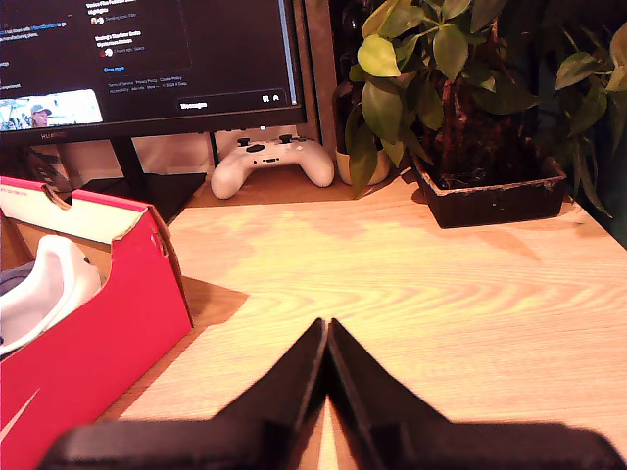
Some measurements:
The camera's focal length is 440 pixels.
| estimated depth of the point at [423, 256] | 40.7 centimeters |
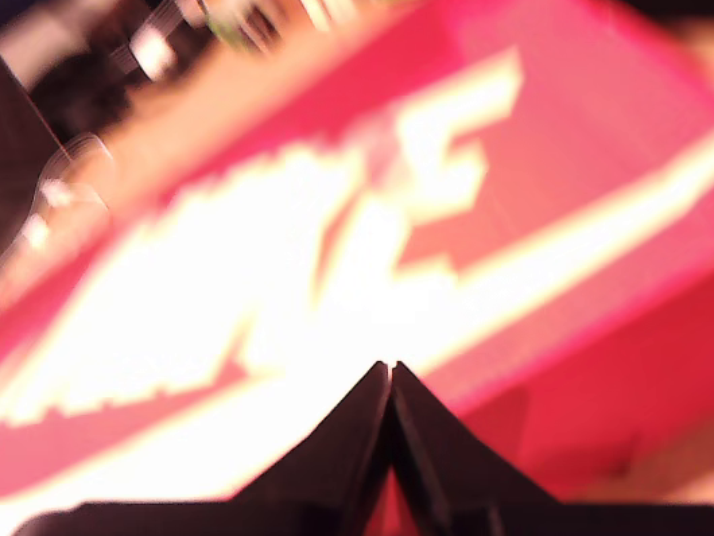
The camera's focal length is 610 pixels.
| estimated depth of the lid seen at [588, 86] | 20.2 centimeters |
